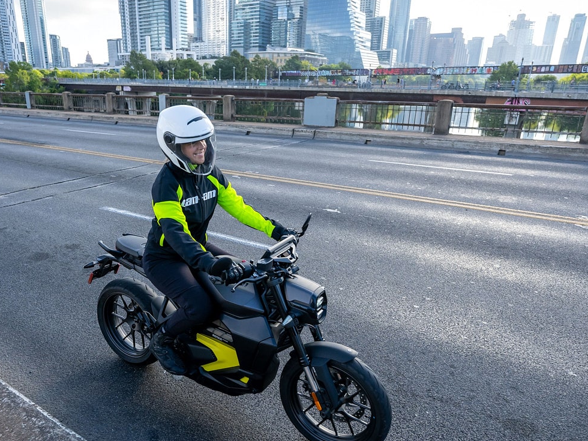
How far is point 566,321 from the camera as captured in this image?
4.61 meters

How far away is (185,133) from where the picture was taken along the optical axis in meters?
2.81

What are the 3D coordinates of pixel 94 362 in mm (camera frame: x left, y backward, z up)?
(1686, -3516, -1196)

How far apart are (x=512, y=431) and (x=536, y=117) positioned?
58.1ft

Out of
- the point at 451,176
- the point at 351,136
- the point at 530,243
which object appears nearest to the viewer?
the point at 530,243

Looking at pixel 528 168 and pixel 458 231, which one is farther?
pixel 528 168

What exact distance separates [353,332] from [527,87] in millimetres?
73221

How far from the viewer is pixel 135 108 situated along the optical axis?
82.1ft

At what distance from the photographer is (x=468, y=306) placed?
4.80 meters

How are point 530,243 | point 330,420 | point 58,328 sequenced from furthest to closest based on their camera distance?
point 530,243 > point 58,328 > point 330,420

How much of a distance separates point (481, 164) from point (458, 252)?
25.9 feet

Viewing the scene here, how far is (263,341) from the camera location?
270cm

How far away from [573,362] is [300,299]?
2709mm

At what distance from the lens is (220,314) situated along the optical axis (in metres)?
2.88

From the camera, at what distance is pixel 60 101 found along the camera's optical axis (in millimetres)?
28498

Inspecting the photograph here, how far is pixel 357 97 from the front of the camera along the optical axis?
70.0 m

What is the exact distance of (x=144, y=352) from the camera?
3444 millimetres

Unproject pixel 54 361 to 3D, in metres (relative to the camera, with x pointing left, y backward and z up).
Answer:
(2.01, -3.46, -1.18)

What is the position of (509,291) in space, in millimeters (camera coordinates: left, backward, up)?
(-2367, -5223, -799)

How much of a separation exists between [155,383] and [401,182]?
26.5ft

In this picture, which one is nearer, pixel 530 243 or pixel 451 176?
pixel 530 243

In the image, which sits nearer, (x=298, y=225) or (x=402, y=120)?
(x=298, y=225)

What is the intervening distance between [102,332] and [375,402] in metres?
2.41
